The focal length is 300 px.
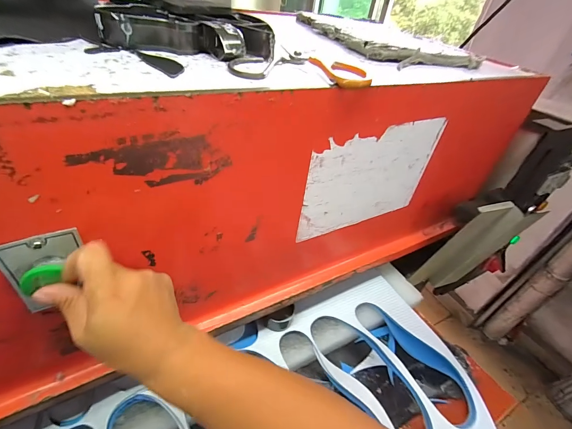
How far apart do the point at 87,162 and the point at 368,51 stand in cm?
41.6

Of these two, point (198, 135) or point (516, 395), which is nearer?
point (198, 135)

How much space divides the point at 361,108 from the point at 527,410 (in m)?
1.95

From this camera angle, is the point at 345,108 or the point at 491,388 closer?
the point at 345,108

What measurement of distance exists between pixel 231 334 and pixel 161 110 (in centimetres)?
38.7

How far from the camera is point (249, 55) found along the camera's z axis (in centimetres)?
36.4

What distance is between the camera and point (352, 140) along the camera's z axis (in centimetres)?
37.2

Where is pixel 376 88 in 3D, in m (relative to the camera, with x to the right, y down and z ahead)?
(0.103, -0.143, 0.339)

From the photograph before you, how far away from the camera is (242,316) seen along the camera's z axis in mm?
457

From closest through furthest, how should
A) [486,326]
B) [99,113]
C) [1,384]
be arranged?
[99,113]
[1,384]
[486,326]

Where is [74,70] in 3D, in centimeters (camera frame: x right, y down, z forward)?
(-18.3, -12.5, 25.8)

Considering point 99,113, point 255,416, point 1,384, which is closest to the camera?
point 99,113

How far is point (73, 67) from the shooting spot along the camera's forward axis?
0.867 feet

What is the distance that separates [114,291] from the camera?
237mm

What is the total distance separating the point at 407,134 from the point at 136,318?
394mm

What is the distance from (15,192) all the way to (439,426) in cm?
55.9

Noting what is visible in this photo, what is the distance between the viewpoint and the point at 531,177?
0.62 metres

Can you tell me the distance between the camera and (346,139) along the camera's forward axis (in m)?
0.36

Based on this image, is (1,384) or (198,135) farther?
(1,384)

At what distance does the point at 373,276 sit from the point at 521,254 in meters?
1.30

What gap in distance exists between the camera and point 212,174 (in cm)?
29.8

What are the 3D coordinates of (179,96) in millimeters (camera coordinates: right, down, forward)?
(-85, -95, 240)

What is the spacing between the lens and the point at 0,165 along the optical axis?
206 millimetres
